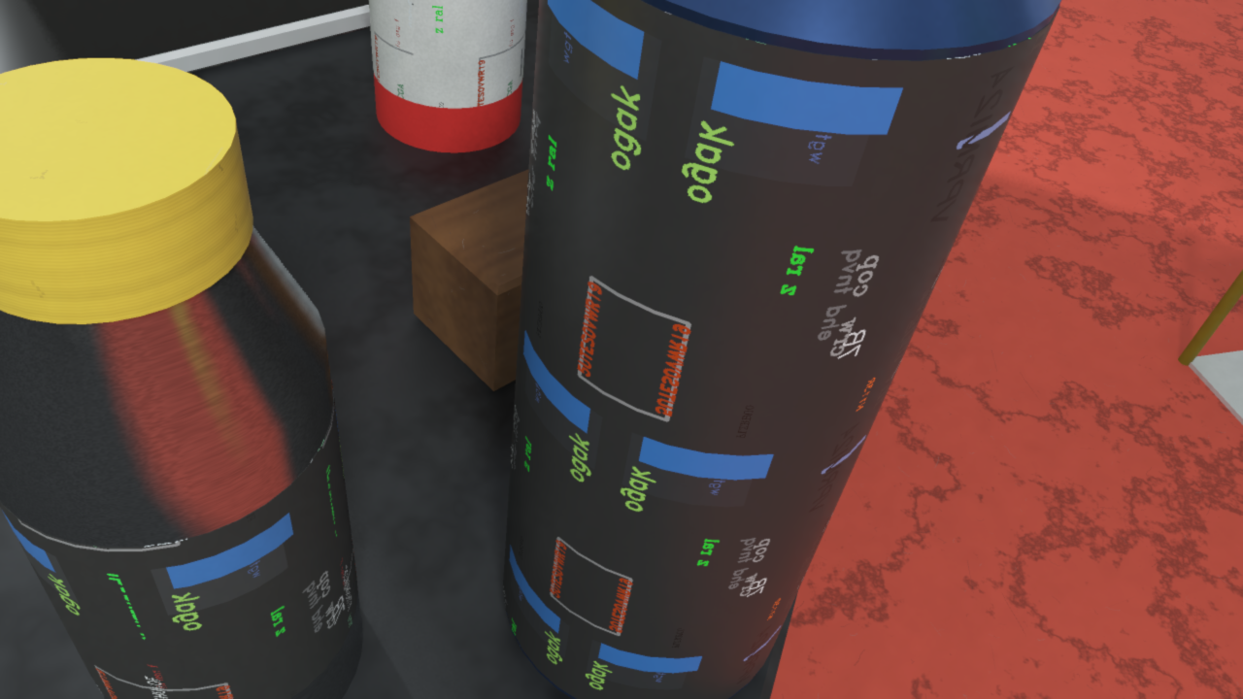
**As seen in the photo, which lies farther from the camera: the spot at (93, 216) or the spot at (685, 652)?
[A] the spot at (685, 652) [B] the spot at (93, 216)**
[A] the spot at (685, 652)

**Find the distance between the bottle at (165, 396) and the camera.
[A] 48 mm [B] 32 mm [C] 71 mm [D] 107 mm**
[D] 107 mm

**How far would I have to move to get from the spot at (960, 240) to the bottle at (165, 396) in a straight line?
[A] 3169 mm [B] 1646 mm**
[B] 1646 mm

**the depth at the spot at (641, 445)?
[A] 122 mm [B] 76 mm [C] 195 mm [D] 47 mm**
[A] 122 mm

**Report the point-to-point distance between the spot at (93, 216) and the spot at (701, 276).
[A] 58 mm [B] 37 mm**
[A] 58 mm

**Tell me the distance from the viewpoint to the spot at (960, 240).
[A] 901 mm [B] 1626 mm [C] 500 mm [D] 2932 mm**
[B] 1626 mm

**What is the distance between the camera and the spot at (897, 364)?
[A] 38 mm [B] 69 mm [C] 125 mm**
[C] 125 mm

**Is it more than 40 mm from the camera to the spot at (701, 276)?
[A] No [B] Yes**
[B] Yes

